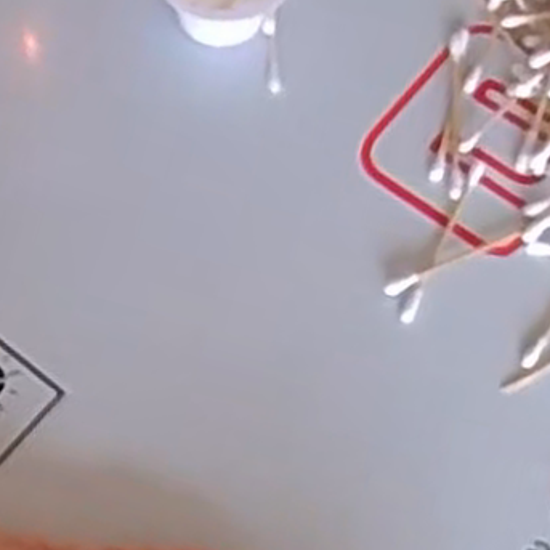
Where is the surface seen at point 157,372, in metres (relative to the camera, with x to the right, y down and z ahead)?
(-0.040, 0.033, 0.426)

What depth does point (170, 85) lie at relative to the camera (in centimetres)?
48.4

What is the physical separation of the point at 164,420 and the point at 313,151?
0.120m

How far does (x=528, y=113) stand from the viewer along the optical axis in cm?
48.1

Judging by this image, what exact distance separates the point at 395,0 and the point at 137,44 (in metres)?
0.108

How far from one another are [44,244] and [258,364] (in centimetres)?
9.0

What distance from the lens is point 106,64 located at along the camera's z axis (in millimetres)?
487

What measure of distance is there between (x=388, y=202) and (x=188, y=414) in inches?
4.36

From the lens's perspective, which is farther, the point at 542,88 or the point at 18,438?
the point at 542,88

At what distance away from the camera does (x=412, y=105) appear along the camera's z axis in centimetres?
47.9

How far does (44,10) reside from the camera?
50.1 centimetres

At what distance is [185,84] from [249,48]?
29 millimetres

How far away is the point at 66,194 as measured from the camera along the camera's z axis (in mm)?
460

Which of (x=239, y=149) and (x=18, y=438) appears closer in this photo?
(x=18, y=438)

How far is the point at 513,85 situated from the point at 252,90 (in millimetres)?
101

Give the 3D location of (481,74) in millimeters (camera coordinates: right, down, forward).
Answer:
(81, -79, 489)

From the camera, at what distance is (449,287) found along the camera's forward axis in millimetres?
446

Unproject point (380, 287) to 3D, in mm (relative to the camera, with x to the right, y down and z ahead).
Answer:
(37, 4, 442)

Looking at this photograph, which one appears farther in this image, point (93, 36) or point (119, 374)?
point (93, 36)

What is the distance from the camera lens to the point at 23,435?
410mm

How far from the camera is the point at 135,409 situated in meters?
0.419
